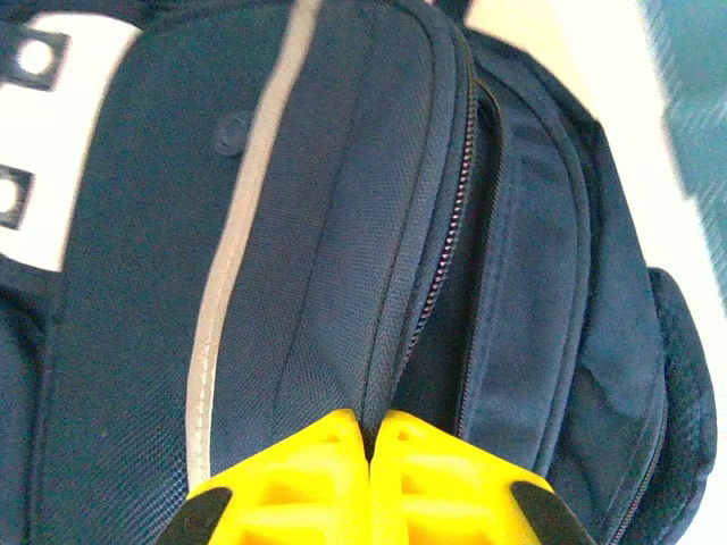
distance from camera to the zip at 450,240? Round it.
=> approx. 10 centimetres
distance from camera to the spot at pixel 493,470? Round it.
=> approx. 7 centimetres
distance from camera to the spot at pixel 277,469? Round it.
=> approx. 7 centimetres
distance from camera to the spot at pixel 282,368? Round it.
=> approx. 12 centimetres
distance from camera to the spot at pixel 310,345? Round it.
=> approx. 12 centimetres
